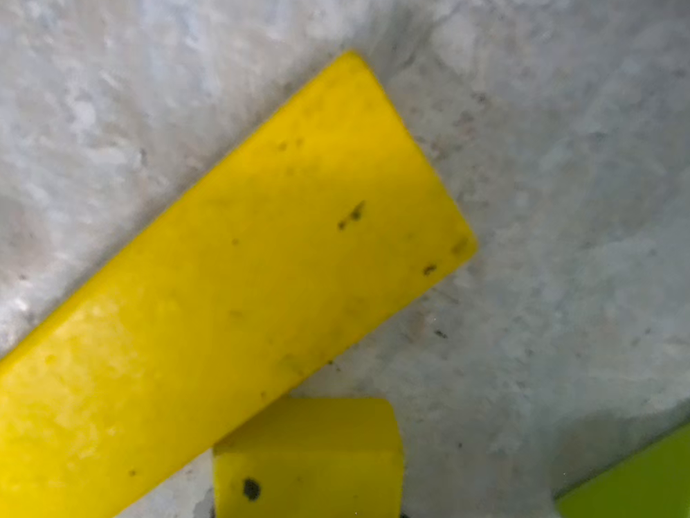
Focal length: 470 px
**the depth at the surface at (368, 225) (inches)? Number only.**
2.5

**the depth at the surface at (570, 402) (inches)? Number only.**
3.6

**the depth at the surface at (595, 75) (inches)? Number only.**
2.9

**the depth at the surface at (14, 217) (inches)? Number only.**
2.7

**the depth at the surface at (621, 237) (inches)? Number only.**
3.3

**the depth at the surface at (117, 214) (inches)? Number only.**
2.8

